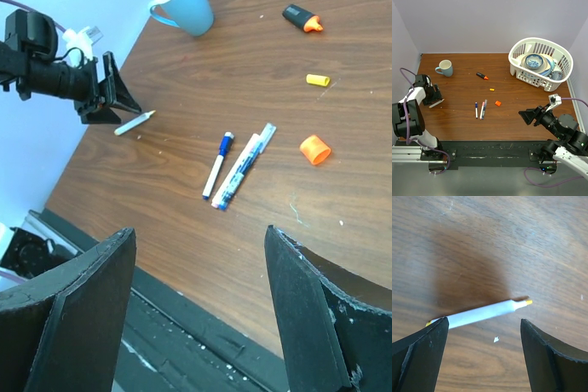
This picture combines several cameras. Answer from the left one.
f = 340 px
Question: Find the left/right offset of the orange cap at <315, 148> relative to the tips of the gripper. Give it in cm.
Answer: right: 14.1cm

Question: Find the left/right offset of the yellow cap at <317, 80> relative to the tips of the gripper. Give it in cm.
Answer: right: 16.2cm

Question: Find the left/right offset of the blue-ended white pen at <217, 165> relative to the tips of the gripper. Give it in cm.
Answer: right: 2.5cm

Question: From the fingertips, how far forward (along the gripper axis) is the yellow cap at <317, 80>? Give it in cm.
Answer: 33.7cm

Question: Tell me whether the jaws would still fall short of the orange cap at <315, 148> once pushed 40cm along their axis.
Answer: no

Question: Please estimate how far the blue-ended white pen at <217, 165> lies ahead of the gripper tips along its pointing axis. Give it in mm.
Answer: 277mm

